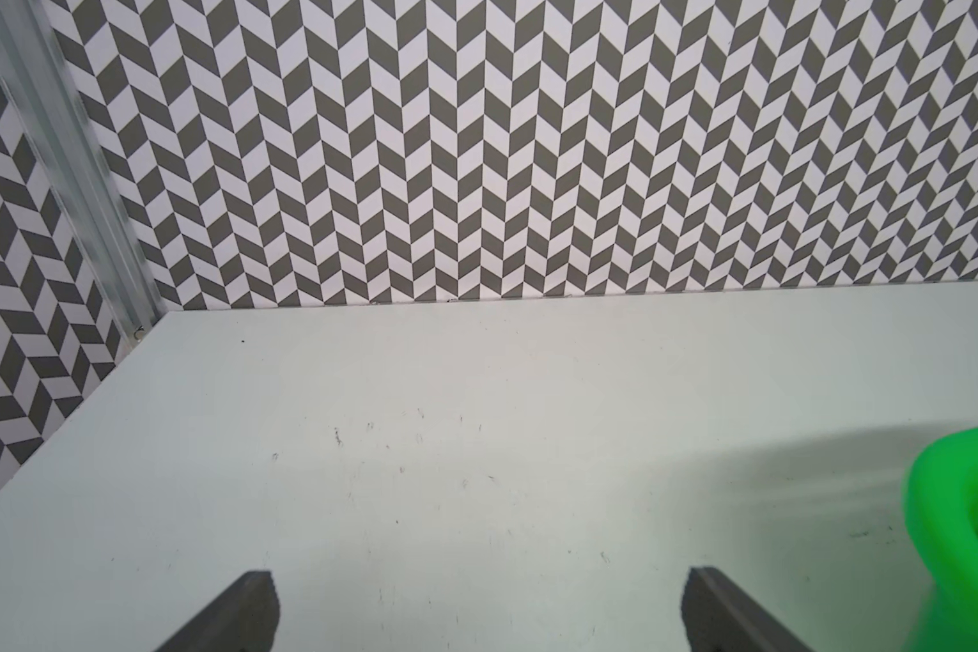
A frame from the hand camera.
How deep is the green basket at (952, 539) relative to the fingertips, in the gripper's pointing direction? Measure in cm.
approximately 3.4 centimeters

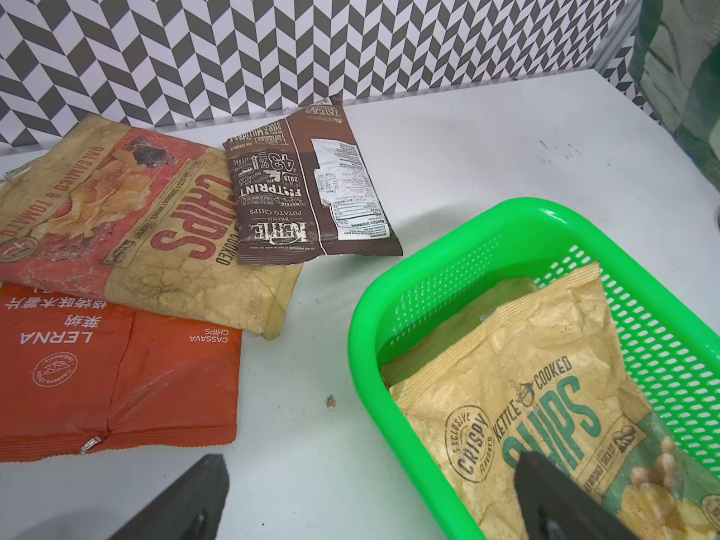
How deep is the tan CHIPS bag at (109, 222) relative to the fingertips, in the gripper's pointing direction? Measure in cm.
approximately 20.6 centimeters

